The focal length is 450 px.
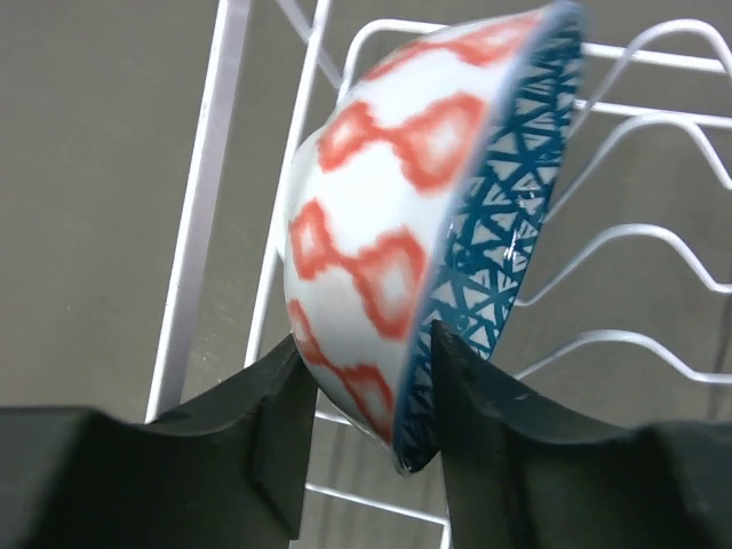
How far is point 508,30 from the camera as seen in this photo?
0.282ft

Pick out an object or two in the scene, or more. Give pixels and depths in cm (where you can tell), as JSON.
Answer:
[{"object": "rack", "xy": [201, 195]}, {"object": "blue mosaic-patterned bowl", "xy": [423, 219], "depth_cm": 7.8}]

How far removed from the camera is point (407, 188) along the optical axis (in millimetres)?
79

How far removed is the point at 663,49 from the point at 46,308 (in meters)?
0.30

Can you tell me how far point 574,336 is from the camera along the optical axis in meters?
0.19

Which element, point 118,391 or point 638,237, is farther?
point 118,391

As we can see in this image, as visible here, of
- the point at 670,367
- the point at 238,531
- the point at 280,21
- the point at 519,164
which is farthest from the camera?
the point at 280,21

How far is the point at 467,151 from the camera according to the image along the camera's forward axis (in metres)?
0.08

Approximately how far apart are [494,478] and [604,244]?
0.15 metres

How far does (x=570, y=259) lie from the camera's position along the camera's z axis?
186mm

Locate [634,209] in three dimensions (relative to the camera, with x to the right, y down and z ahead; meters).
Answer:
(0.108, -0.027, 0.183)

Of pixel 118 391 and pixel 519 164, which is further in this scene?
pixel 118 391

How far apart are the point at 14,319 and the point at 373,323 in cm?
22.0

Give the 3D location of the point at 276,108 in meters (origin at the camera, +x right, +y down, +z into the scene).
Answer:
(-0.044, -0.076, 0.203)

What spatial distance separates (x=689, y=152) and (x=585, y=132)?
0.04 meters

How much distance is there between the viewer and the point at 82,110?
0.704ft

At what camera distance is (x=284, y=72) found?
0.20m

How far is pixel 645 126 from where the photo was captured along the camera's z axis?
0.600ft
